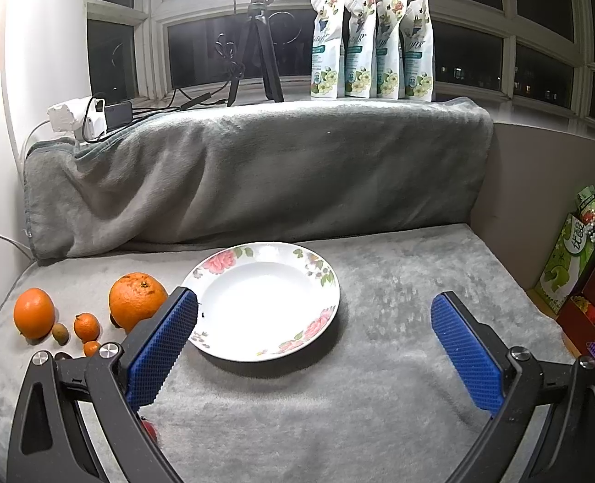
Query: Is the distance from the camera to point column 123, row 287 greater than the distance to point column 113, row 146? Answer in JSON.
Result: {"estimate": false}
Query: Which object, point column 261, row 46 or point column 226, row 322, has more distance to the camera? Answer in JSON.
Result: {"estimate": "point column 261, row 46"}
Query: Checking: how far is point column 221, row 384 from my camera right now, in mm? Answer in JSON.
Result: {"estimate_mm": 236}
